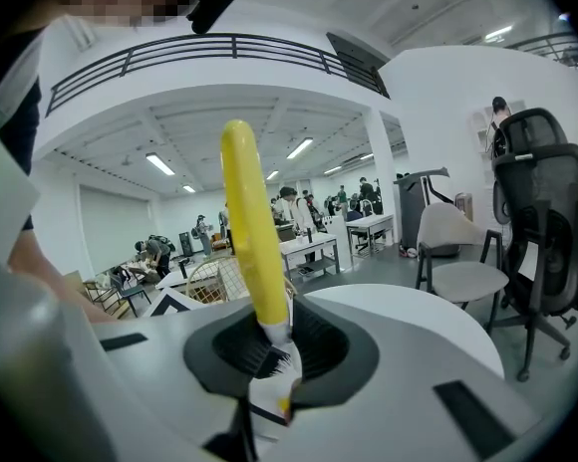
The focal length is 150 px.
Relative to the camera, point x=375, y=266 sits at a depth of 185 centimetres.
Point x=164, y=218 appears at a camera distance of 485 centimetres.
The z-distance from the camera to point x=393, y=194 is 215 centimetres.
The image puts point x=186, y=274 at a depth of 129 centimetres.
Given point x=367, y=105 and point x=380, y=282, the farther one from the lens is point x=367, y=105.
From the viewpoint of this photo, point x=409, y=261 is 163 centimetres away.
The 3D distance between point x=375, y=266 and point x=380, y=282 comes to 42 centimetres.
